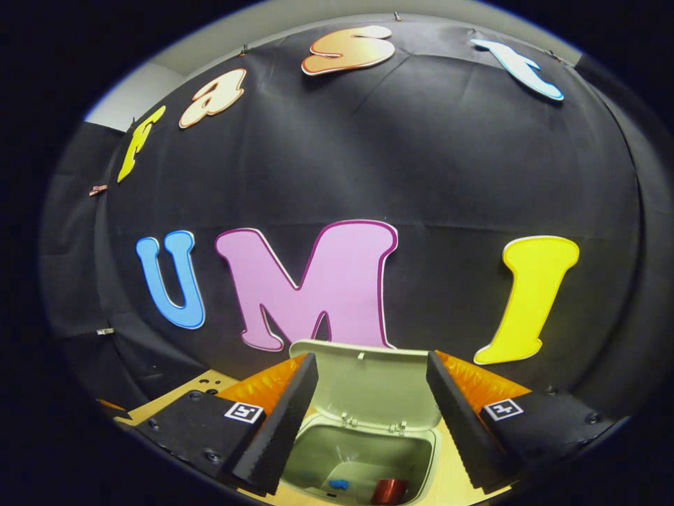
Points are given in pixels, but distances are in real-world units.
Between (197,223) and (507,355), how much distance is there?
0.69 metres

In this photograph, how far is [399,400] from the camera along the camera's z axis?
19.7cm

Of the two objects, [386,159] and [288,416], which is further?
[386,159]

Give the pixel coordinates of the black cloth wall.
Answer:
[467, 176]

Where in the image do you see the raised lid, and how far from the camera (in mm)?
(369,386), 205 mm

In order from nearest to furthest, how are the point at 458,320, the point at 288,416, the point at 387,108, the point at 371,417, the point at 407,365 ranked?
the point at 288,416 < the point at 407,365 < the point at 371,417 < the point at 387,108 < the point at 458,320

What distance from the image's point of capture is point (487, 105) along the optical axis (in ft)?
0.72

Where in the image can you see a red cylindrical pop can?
(390, 490)

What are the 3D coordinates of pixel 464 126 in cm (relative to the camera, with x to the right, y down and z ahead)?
(17.7, -21.7, 24.4)

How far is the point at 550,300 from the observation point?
0.798 feet

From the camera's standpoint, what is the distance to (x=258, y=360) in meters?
0.48

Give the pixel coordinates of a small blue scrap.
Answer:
(340, 483)

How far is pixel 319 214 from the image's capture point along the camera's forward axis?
33.8 centimetres

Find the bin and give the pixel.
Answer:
[358, 456]

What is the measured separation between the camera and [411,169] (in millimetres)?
286

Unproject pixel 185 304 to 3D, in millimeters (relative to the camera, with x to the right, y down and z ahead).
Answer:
(-395, 141, 471)

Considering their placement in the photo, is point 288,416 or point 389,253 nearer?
point 288,416

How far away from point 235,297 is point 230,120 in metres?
0.43

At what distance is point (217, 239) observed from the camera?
402 millimetres

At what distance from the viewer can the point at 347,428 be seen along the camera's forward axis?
24.0 cm

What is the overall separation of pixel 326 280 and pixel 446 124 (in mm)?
334

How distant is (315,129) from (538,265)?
0.43 metres
